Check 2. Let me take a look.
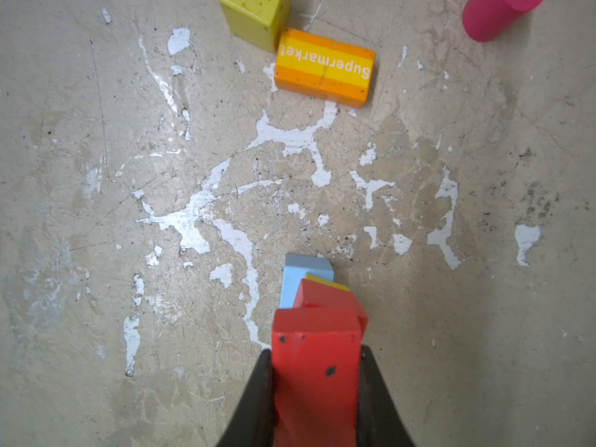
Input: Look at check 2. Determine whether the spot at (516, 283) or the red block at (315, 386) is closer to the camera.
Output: red block at (315, 386)
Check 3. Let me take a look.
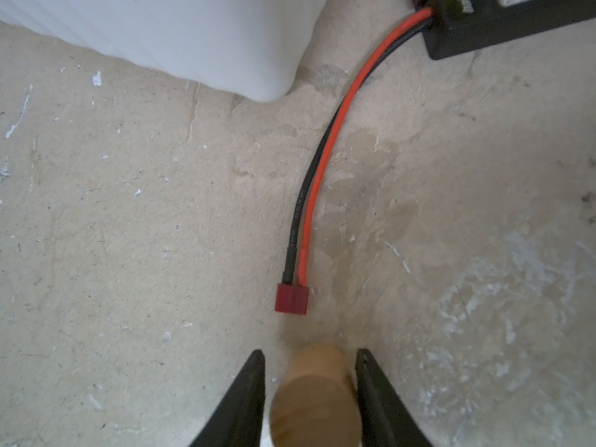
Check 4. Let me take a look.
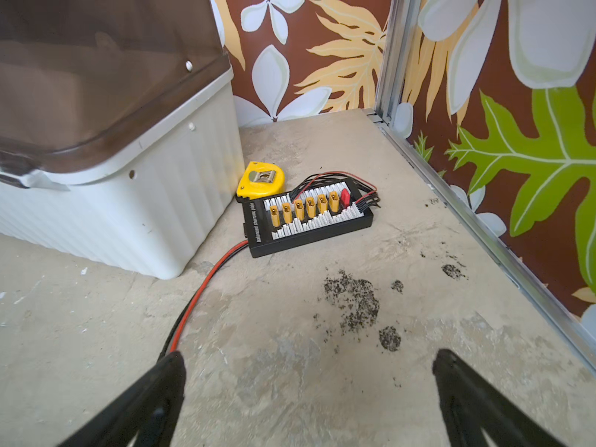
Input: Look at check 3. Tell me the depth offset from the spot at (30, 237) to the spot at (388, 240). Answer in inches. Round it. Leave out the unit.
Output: -1
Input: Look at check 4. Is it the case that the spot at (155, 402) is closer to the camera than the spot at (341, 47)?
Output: Yes.
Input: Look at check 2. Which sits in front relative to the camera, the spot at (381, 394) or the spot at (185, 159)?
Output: spot at (381, 394)
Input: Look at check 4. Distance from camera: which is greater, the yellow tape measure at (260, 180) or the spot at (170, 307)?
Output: yellow tape measure at (260, 180)
